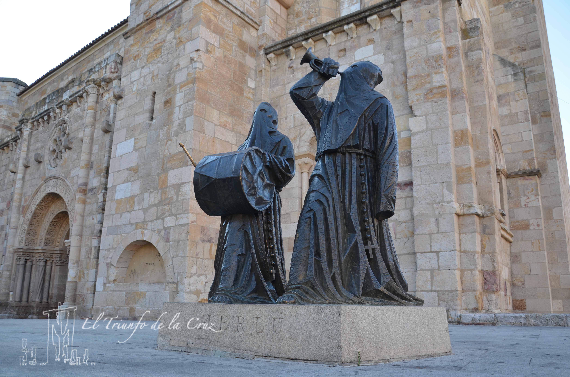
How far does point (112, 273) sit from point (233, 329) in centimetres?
776

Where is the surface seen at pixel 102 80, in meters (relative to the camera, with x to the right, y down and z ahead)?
(-5.12, -3.02, 12.23)

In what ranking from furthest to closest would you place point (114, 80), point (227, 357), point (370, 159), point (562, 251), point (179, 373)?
point (114, 80) > point (562, 251) > point (370, 159) > point (227, 357) > point (179, 373)

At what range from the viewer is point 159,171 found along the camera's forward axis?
9547mm

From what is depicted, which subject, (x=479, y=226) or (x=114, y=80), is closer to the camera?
(x=479, y=226)

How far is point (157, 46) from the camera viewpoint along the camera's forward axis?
10.6m

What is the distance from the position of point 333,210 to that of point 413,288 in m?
4.88

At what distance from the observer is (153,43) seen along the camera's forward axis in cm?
1080

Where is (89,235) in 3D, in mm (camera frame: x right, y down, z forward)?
(-5109, 1232, 11414)

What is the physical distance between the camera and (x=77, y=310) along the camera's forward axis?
11.1 metres

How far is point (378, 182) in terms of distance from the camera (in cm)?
353

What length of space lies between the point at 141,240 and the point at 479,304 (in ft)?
22.4

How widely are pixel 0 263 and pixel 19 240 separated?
1348 millimetres

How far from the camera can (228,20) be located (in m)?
10.5

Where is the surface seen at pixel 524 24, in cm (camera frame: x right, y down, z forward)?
(629, -432, 1149)

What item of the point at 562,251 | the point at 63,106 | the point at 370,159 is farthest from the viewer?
the point at 63,106

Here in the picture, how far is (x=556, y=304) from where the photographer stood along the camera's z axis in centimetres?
979

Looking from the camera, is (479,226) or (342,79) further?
(479,226)

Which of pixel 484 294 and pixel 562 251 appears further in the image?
pixel 562 251

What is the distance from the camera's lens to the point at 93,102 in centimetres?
1264

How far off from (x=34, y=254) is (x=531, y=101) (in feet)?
51.2

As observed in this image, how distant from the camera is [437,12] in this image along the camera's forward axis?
8422 millimetres

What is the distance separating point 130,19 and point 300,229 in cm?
1049
